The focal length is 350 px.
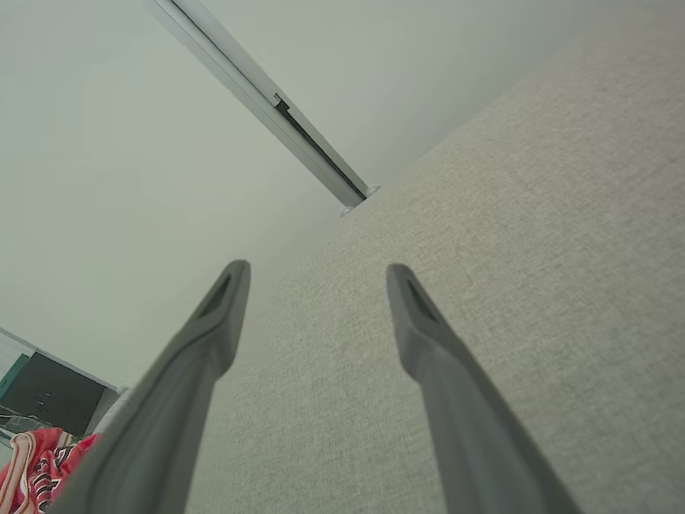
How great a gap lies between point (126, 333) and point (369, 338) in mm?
981

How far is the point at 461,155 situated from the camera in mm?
344

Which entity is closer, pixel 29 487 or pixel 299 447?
pixel 299 447

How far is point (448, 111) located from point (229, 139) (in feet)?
1.364

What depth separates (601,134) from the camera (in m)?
0.235

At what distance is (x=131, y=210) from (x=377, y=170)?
54.4 cm

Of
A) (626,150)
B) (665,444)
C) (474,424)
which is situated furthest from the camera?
(626,150)

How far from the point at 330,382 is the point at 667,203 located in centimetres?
22.0

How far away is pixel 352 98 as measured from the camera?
0.628 meters

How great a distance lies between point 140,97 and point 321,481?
68.8 cm

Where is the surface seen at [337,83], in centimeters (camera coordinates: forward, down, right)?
(61.2, -30.8, -1.0)

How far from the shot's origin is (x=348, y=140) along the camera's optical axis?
675mm

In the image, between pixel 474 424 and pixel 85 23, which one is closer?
pixel 474 424

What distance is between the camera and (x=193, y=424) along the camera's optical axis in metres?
0.065

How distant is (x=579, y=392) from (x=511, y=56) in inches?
24.53

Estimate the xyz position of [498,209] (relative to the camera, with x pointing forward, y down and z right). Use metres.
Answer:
(0.252, -0.034, 0.110)

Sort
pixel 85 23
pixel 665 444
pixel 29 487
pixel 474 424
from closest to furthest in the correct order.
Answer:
1. pixel 474 424
2. pixel 665 444
3. pixel 29 487
4. pixel 85 23

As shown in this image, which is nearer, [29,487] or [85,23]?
[29,487]

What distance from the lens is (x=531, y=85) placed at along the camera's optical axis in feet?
1.130

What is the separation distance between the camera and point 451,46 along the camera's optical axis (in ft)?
1.916

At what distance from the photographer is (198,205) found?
2.426ft

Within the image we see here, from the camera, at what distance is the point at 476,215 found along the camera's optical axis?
0.867 ft

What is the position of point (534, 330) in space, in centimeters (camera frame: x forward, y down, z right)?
(18.2, 3.7, 9.7)
